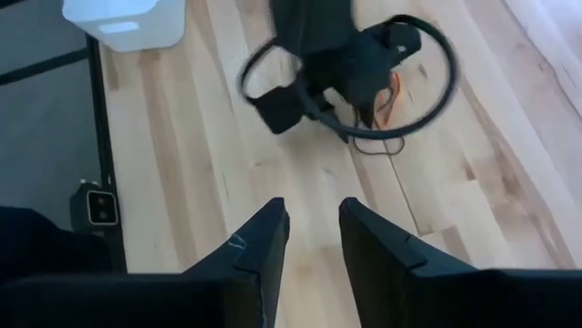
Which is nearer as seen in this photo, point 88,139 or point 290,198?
point 290,198

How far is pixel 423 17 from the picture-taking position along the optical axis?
412mm

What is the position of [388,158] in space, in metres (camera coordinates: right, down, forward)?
(0.124, -0.006, 0.371)

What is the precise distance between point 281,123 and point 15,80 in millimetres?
2013

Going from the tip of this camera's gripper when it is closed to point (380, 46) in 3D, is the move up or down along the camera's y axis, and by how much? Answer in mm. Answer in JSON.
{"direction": "up", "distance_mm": 118}

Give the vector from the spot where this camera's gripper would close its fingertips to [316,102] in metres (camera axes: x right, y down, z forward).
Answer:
(0.017, -0.083, 0.202)

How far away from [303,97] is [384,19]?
22.0 cm

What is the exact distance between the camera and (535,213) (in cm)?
33.4

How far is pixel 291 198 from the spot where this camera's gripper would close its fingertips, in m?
0.267

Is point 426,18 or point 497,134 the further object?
point 426,18

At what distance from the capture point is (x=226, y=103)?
16.51 inches

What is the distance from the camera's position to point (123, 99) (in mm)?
444

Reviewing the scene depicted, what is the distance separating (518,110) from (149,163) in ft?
1.596

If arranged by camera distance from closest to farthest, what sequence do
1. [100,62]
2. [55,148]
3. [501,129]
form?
[501,129] < [100,62] < [55,148]

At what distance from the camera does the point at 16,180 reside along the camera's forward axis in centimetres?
144.2

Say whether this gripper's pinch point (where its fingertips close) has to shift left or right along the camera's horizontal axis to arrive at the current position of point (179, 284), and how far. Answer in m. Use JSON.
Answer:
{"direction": "left", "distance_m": 0.023}

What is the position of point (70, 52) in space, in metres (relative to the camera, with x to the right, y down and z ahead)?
(-1.189, -0.604, 1.592)

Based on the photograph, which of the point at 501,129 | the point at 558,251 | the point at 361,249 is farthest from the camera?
the point at 501,129

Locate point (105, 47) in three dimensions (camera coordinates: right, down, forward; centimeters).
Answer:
(-29.7, -18.6, 47.2)

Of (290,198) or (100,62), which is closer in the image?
(290,198)

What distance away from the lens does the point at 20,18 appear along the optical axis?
67.17 inches

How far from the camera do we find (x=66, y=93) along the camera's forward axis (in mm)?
1528

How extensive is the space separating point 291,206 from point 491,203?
23.5 centimetres

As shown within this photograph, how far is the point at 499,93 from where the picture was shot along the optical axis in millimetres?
372

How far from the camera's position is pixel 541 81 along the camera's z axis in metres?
0.369

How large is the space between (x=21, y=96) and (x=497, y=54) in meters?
2.083

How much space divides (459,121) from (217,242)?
0.341 metres
